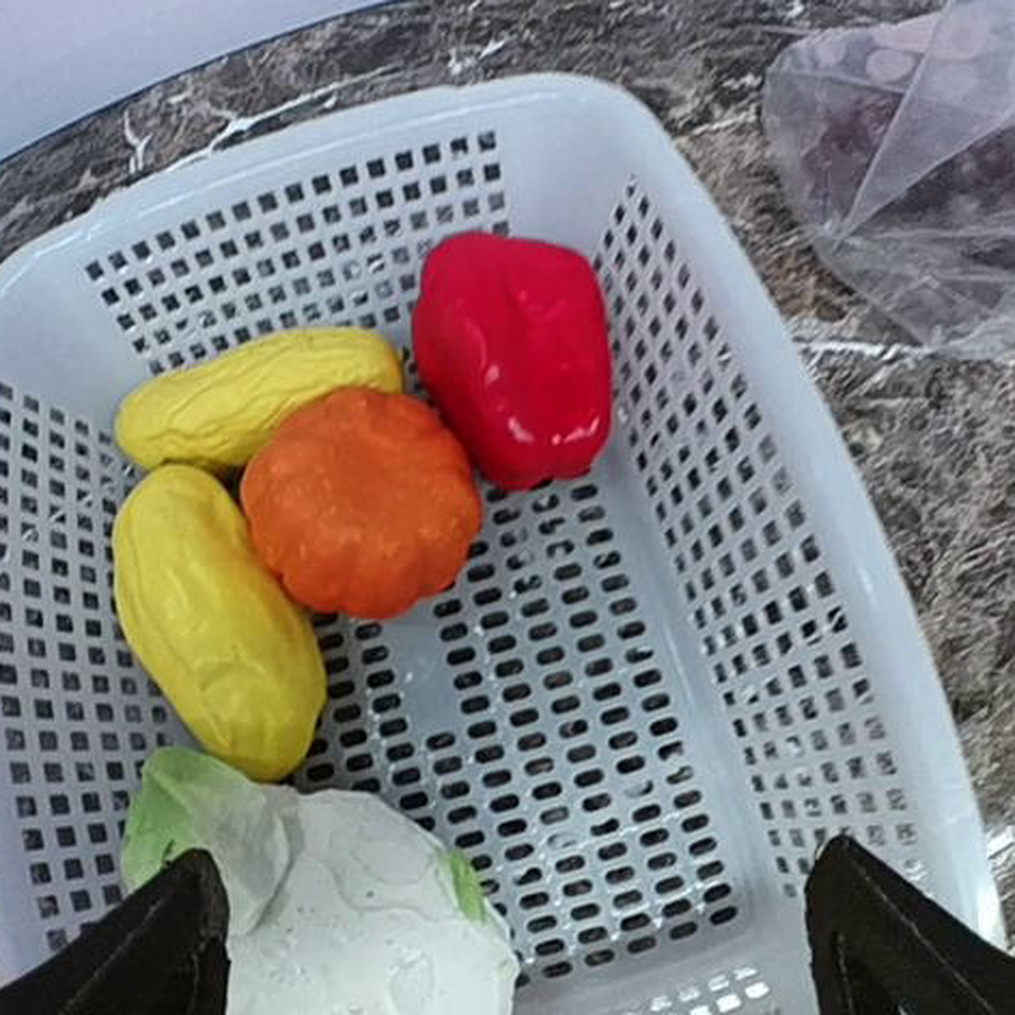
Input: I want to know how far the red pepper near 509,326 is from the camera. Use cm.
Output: That's 24.4 centimetres.
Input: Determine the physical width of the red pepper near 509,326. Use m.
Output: Best guess: 0.070 metres.
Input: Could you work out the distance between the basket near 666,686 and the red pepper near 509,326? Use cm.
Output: roughly 14.0 centimetres
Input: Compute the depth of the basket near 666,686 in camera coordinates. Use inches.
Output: It's roughly 10.3 inches from the lens.
